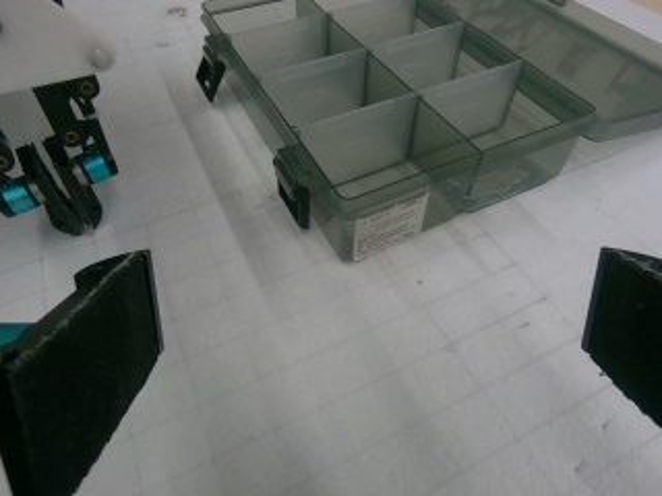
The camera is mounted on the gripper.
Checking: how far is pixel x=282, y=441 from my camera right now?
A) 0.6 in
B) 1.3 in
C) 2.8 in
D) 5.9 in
D
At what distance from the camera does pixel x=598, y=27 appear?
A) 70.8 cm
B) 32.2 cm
B
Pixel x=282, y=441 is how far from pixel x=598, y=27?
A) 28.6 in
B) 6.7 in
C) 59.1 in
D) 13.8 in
D
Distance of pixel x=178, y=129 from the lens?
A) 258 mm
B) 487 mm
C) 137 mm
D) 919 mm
A
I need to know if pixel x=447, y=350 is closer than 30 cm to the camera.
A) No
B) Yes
B
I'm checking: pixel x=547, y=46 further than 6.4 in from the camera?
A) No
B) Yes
B
